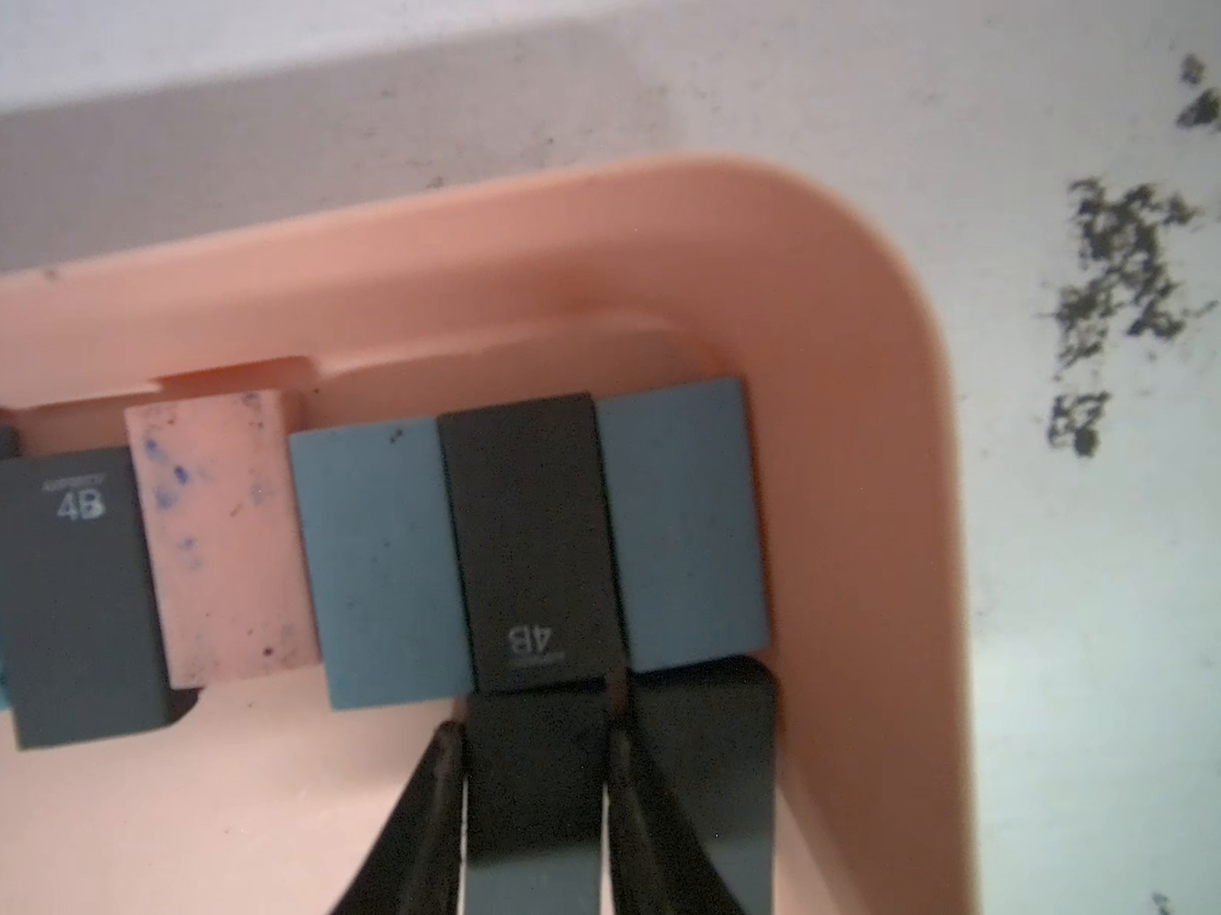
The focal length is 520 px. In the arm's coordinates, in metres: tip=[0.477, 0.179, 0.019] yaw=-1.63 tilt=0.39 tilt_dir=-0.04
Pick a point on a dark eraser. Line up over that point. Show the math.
Dark eraser: at (533, 801)
Spot straight below the gripper: (539, 746)
Gap right in the image ~ -0.001 m
Gap up in the image ~ -0.005 m
Image right, in the arm's axes = (cos(yaw), sin(yaw)) = (cos(-1.63), sin(-1.63)) = (-0.059, -0.998)
Image up, in the arm's axes = (-sin(yaw), cos(yaw)) = (0.998, -0.059)
Move = gap right * image right + gap up * image up = -0.001 * (-0.059, -0.998) + (-0.005) * (0.998, -0.059) = (-0.005, 0.001) m
Target = tip + move = (0.477, 0.179) + (-0.005, 0.001) = (0.472, 0.180) m
Length of the move = sqrt((-0.005)**2 + 0.001**2) = 0.005 m
Already lined up (within 0.02 m)? 0.005 < 0.02, so yes
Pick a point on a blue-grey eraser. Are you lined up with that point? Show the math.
Blue-grey eraser: at (374, 556)
Spot straight below the gripper: (539, 746)
Gap right in the image ~ -0.027 m
Gap up in the image ~ 0.035 m
Image right, in the arm's axes = (cos(yaw), sin(yaw)) = (cos(-1.63), sin(-1.63)) = (-0.059, -0.998)
Image up, in the arm's axes = (-sin(yaw), cos(yaw)) = (0.998, -0.059)
Move = gap right * image right + gap up * image up = -0.027 * (-0.059, -0.998) + 0.035 * (0.998, -0.059) = (0.037, 0.025) m
Target = tip + move = (0.477, 0.179) + (0.037, 0.025) = (0.514, 0.204) m
Length of the move = sqrt(0.037**2 + 0.025**2) = 0.045 m
Lined up (within 0.02 m)? 0.045 >= 0.02, so no
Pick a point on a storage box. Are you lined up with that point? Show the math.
Storage box: at (900, 380)
Spot straight below the gripper: (539, 746)
Gap right in the image ~ 0.040 m
Gap up in the image ~ 0.061 m
Image right, in the arm's axes = (cos(yaw), sin(yaw)) = (cos(-1.63), sin(-1.63)) = (-0.059, -0.998)
Image up, in the arm's axes = (-sin(yaw), cos(yaw)) = (0.998, -0.059)
Move = gap right * image right + gap up * image up = 0.040 * (-0.059, -0.998) + 0.061 * (0.998, -0.059) = (0.059, -0.044) m
Target = tip + move = (0.477, 0.179) + (0.059, -0.044) = (0.536, 0.135) m
Length of the move = sqrt(0.059**2 + (-0.044)**2) = 0.074 m
Lined up (within 0.02 m)? 0.074 >= 0.02, so no
